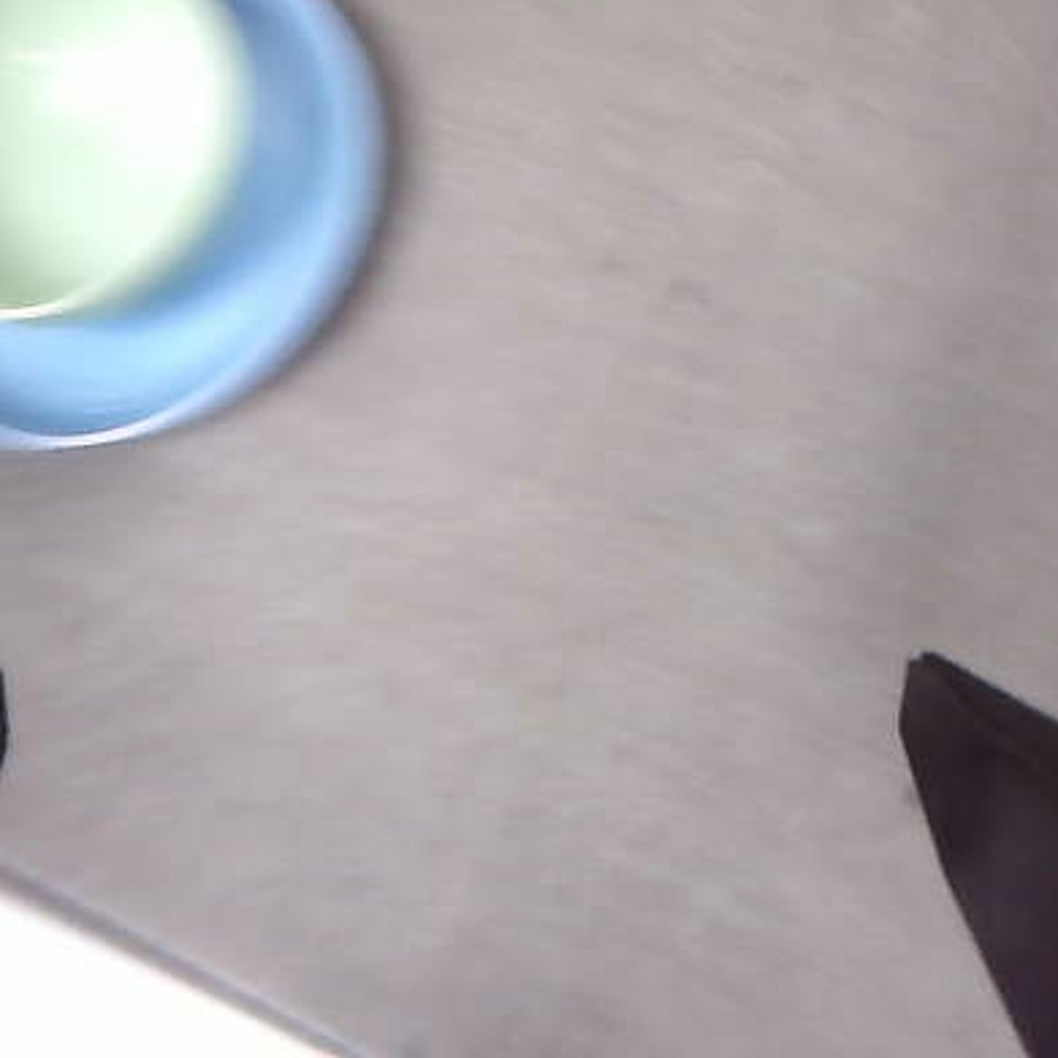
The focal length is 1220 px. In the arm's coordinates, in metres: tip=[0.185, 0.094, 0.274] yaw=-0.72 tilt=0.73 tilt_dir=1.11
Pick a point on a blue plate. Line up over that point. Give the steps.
Blue plate: at (120, 373)
Where the gripper would land: (645, 785)
Offset right in the picture ≈ -0.168 m
Offset up in the picture ≈ 0.133 m
Picture right, in the arm's axes = (cos(yaw), sin(yaw)) = (cos(-0.72), sin(-0.72)) = (0.752, -0.659)
Picture up, in the arm's axes = (-sin(yaw), cos(yaw)) = (0.659, 0.752)
Move = offset right × picture right + offset up × picture up = -0.168 × (0.752, -0.659) + 0.133 × (0.659, 0.752) = (-0.039, 0.211) m
Target = tip + move = (0.185, 0.094) + (-0.039, 0.211) = (0.146, 0.305) m
Distance to move = √((-0.039)² + 0.211²) = 0.215 m
Lined up already (within 0.02 m)? 0.215 ≥ 0.02, so no
